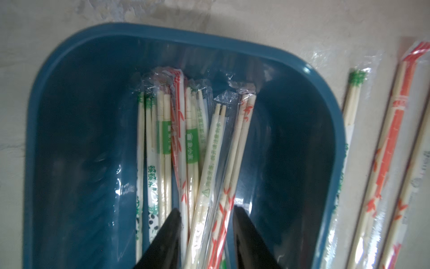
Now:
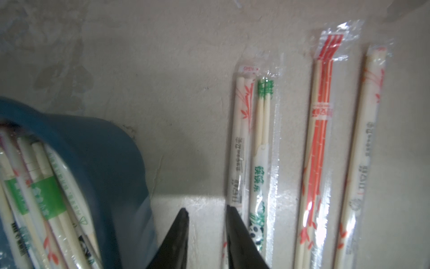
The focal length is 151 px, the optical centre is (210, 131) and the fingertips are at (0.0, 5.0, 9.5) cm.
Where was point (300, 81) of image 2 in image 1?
[385, 77]
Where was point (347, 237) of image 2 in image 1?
[405, 210]
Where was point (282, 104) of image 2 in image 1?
[368, 94]
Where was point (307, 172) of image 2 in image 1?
[381, 152]
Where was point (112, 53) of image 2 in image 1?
[234, 32]
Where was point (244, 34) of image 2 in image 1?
[346, 32]
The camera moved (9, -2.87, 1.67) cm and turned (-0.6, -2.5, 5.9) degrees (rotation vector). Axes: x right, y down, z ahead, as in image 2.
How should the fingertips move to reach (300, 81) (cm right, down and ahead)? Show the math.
In image 1: (385, 77)
Lens distortion: small
Without the rotation = (385, 77) rotated by (0.6, 2.5, -5.9) degrees = (395, 53)
Parallax in x = 395 − 300 = 95 px
Pixels from centre = 395 − 210 = 185 px
Depth = (focal length × move right − pixels from centre × move ahead) ÷ parallax = (151 × 9 − 185 × 1.67) ÷ 95 = (1359 − 308.95) ÷ 95 = 1050.05 ÷ 95 = 11.1 cm
Right of the camera ≈ 6.7 cm
Down from the camera ≈ -3.5 cm
Offset = (right, down, depth) − fingertips = (6.7, -3.5, 11.1) − (0.0, 5.0, 9.5) = (6.7, -8.5, 1.6) cm
Between the fingers? no
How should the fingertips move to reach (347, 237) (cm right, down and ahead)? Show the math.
In image 1: (405, 210)
Lens distortion: small
Without the rotation = (405, 210) rotated by (0.6, 2.5, -5.9) degrees = (430, 191)
Parallax in x = 430 − 347 = 83 px
Pixels from centre = 430 − 210 = 220 px
Depth = (focal length × move right − pixels from centre × move ahead) ÷ parallax = (151 × 9 − 220 × 1.67) ÷ 83 = (1359 − 367.4) ÷ 83 = 991.6 ÷ 83 = 11.9 cm
Right of the camera ≈ 10.9 cm
Down from the camera ≈ 7.9 cm
Offset = (right, down, depth) − fingertips = (10.9, 7.9, 11.9) − (0.0, 5.0, 9.5) = (10.9, 2.9, 2.4) cm
Between the fingers? no
